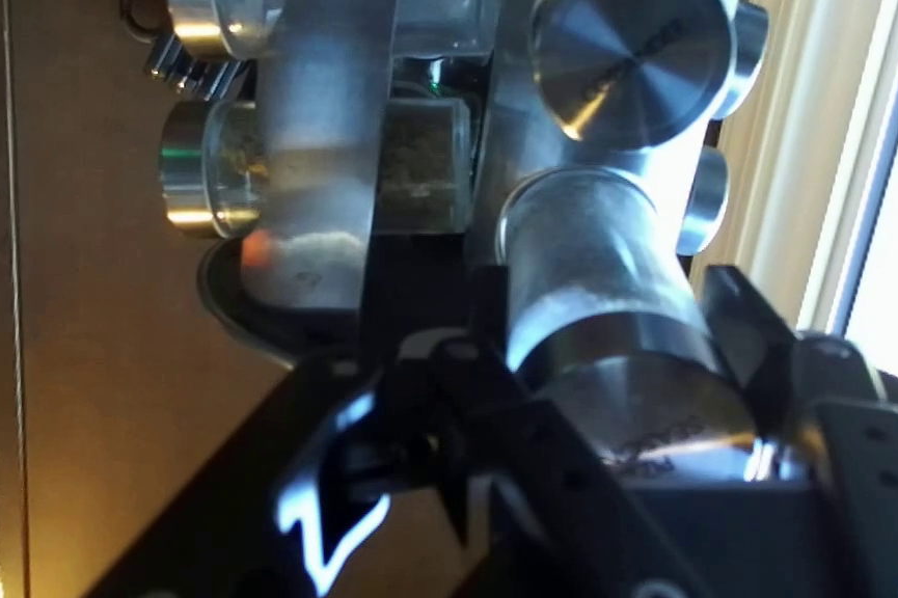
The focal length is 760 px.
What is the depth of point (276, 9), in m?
0.23
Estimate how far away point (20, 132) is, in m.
0.58
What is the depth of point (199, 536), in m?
0.08
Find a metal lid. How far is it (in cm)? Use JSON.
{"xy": [629, 30], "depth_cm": 18.1}
